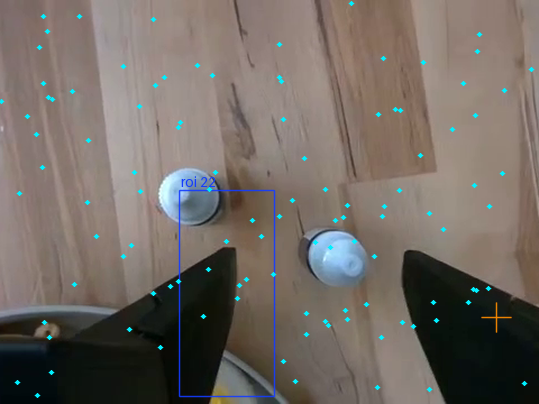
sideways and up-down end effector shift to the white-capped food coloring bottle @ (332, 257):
right 1 millimetre, up 5 millimetres
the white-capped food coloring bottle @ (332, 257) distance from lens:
106 millimetres
